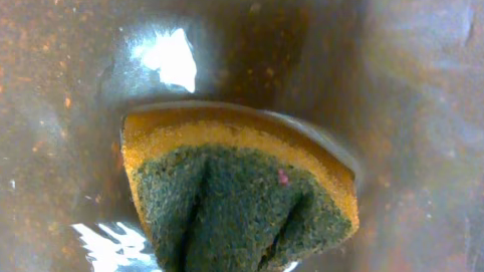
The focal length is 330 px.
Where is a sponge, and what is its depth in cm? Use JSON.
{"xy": [244, 191], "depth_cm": 6.6}
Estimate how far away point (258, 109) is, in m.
0.07
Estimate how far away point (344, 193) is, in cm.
7.2
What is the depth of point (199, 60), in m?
0.07
